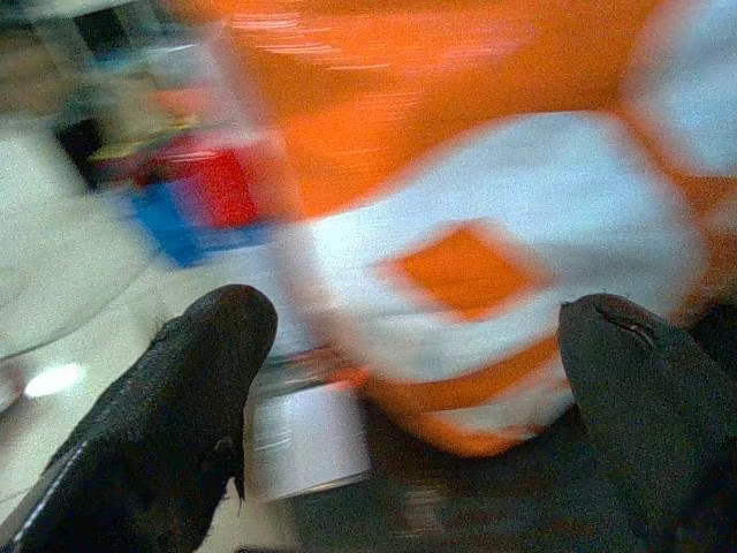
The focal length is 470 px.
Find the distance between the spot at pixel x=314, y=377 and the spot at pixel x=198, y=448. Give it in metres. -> It comes to 0.317 m.
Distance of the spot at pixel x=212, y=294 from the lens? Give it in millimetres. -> 90 mm, roughly.
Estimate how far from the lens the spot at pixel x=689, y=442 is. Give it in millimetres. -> It's roughly 63 mm from the lens.
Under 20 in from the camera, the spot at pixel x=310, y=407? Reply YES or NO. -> YES
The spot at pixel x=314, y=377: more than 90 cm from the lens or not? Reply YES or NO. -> NO
